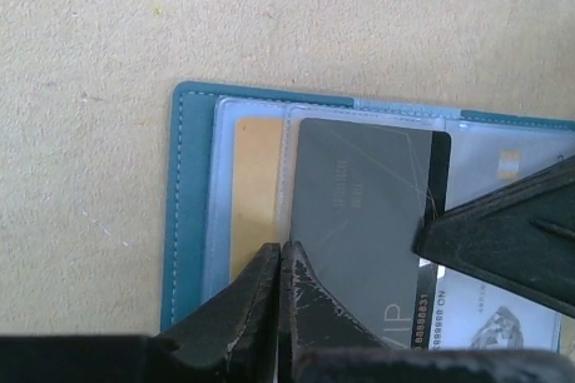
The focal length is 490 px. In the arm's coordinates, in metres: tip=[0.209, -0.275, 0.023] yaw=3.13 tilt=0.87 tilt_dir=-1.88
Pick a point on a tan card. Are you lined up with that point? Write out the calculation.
Tan card: at (257, 134)
Spot straight below the gripper: (266, 247)
Offset right in the picture: about -0.004 m
Offset up in the picture: about 0.038 m
Picture right, in the arm's axes = (cos(yaw), sin(yaw)) = (cos(3.13), sin(3.13)) = (-1.000, 0.012)
Picture up, in the arm's axes = (-sin(yaw), cos(yaw)) = (-0.012, -1.000)
Move = offset right * picture right + offset up * picture up = -0.004 * (-1.000, 0.012) + 0.038 * (-0.012, -1.000) = (0.004, -0.038) m
Target = tip + move = (0.209, -0.275) + (0.004, -0.038) = (0.213, -0.313) m
Length of the move = sqrt(0.004^2 + (-0.038)^2) = 0.038 m
Lined up (within 0.02 m)? 0.038 >= 0.02, so no
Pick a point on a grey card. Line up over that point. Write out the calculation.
Grey card: at (368, 182)
Spot straight below the gripper: (266, 247)
Offset right in the picture: about 0.034 m
Offset up in the picture: about 0.022 m
Picture right, in the arm's axes = (cos(yaw), sin(yaw)) = (cos(3.13), sin(3.13)) = (-1.000, 0.012)
Picture up, in the arm's axes = (-sin(yaw), cos(yaw)) = (-0.012, -1.000)
Move = offset right * picture right + offset up * picture up = 0.034 * (-1.000, 0.012) + 0.022 * (-0.012, -1.000) = (-0.034, -0.022) m
Target = tip + move = (0.209, -0.275) + (-0.034, -0.022) = (0.175, -0.297) m
Length of the move = sqrt((-0.034)^2 + (-0.022)^2) = 0.040 m
Lined up already (within 0.02 m)? 0.040 >= 0.02, so no
